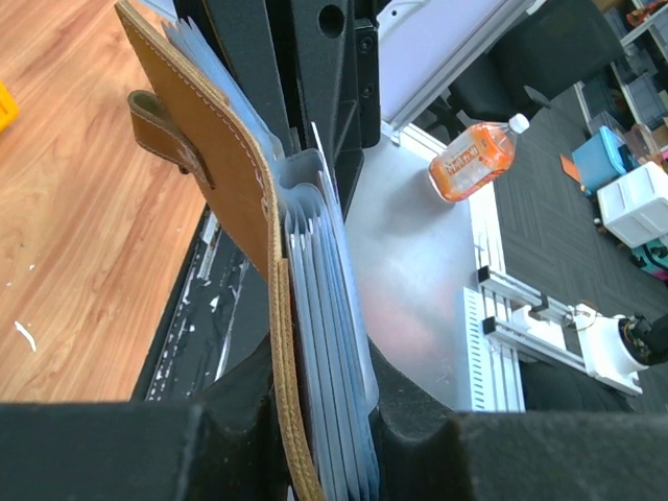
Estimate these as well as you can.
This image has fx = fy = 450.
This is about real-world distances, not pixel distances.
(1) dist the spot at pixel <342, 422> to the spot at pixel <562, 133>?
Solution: 444.8 centimeters
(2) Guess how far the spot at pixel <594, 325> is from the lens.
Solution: 89.4 centimeters
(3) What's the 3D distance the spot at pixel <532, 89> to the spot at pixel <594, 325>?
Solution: 155.8 centimeters
